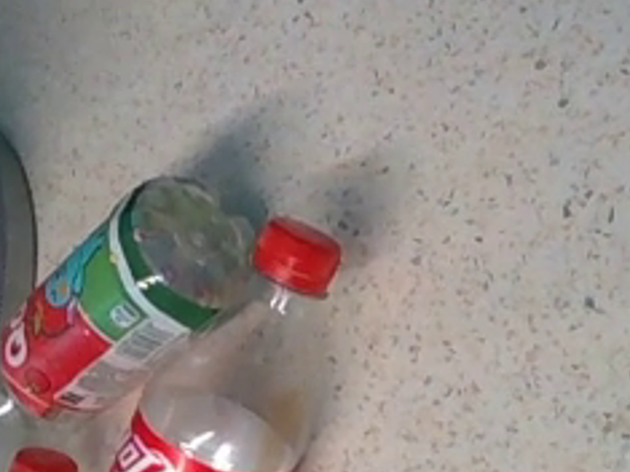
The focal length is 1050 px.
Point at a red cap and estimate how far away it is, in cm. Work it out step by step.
Position in the image: (293, 253)
Edge pixels: (258, 239), (334, 272)
Size in the image = sqrt((334 - 258)^2 + (272 - 239)^2) = 83 px
Actual size ≈ 2.9 cm
Depth = focal length * actual size / size in the image = 1050 * 2.9 / 83 = 36.7 cm
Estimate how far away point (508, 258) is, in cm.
35.4
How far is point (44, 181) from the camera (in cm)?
57.1
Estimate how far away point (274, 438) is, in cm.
37.4
